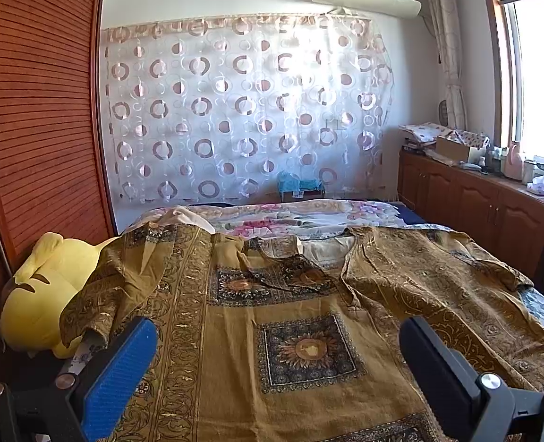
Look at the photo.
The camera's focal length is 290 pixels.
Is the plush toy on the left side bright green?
No, the plush toy on the left is yellow.
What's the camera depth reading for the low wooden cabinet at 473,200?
~1409mm
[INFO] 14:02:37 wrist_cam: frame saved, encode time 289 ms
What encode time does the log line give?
The log line gives an encode time of 289 ms.
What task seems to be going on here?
Handling or folding a garment on a bed
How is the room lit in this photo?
It is lit by bright daylight, with the window on the right looking washed out.
